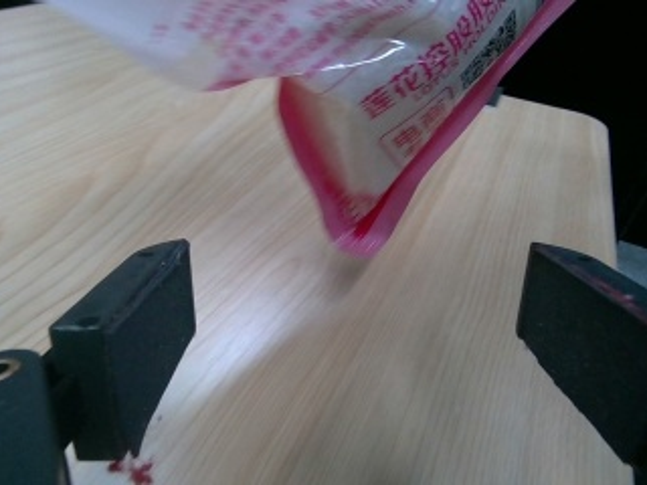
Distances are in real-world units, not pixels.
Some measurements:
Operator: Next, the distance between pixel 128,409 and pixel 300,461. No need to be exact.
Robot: 7 cm
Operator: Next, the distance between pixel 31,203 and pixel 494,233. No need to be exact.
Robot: 23 cm
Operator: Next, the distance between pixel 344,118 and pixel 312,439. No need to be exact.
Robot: 10 cm
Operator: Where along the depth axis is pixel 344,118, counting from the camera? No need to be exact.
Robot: 11 cm
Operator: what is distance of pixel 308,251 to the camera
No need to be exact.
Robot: 20 cm
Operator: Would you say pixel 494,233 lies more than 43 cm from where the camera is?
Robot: no
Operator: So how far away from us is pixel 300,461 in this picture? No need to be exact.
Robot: 13 cm
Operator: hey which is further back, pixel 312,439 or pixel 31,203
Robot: pixel 31,203
